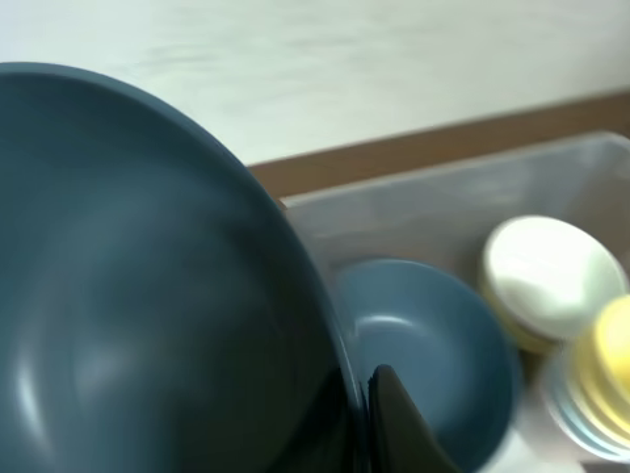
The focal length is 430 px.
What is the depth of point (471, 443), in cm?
28.6
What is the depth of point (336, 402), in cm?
7.4
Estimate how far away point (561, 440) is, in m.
0.274
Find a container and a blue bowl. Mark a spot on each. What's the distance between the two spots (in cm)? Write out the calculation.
Container: pixel (423, 214), depth ≈ 35.3 cm
Blue bowl: pixel (420, 323), depth ≈ 34.7 cm
Difference in the image plane ≈ 8.9 cm
Depth difference = 35.3 − 34.7 = 0.6 cm
Straight-line distance = √(difference in the image plane² + depth difference²) = √(8.9² + 0.6²) = 8.9 cm
